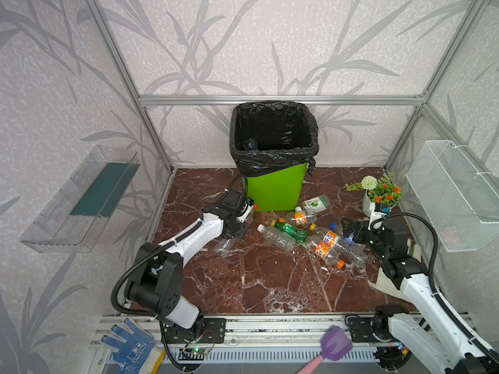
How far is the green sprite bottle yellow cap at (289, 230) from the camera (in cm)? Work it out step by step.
Real size ≈ 16.7 cm
Edge pixels: (271, 221), (307, 239)
Apparent size = √((307 - 271)² + (239 - 221)²) = 40 px
Focal length ≈ 230 px
Depth = focal length · real size / apparent size = 230 · 16.7 / 40 = 96.0 cm
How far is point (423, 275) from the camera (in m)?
0.557
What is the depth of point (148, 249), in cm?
46.0
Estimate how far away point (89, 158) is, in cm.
73.2
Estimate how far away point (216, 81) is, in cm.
93.3
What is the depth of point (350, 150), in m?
1.215
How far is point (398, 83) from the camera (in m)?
0.945
